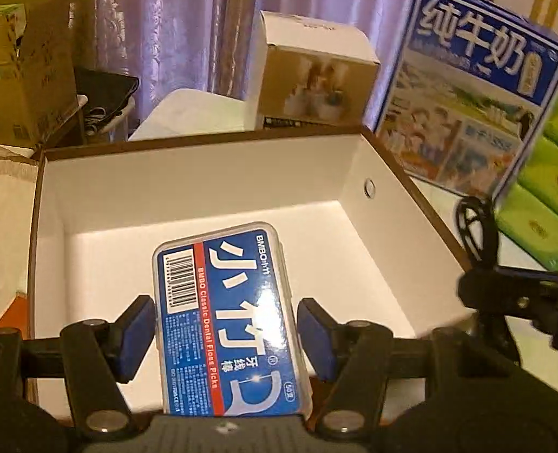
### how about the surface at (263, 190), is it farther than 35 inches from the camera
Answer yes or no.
No

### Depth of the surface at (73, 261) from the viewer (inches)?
14.9 inches

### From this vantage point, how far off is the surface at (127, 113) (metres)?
1.471 metres

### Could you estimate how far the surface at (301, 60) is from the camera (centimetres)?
41.2 centimetres

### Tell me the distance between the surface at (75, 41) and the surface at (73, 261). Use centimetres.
152.5 centimetres

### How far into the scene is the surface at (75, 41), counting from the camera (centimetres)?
146.5 centimetres

